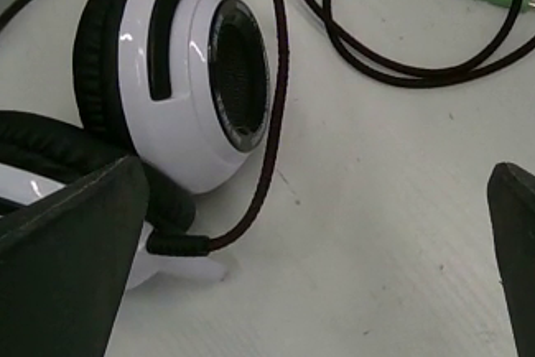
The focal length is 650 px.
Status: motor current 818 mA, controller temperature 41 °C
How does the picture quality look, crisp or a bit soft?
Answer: The picture is a bit soft and grainy, though the main shapes are easy to make out.
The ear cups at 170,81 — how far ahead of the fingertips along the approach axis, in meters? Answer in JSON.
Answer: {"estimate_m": 0.077}
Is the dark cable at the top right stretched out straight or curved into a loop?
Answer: It is curved into a loose loop on the surface.
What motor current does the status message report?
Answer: 818 mA
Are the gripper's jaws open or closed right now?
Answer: The gripper is open, with a wide gap between its two dark jaws.
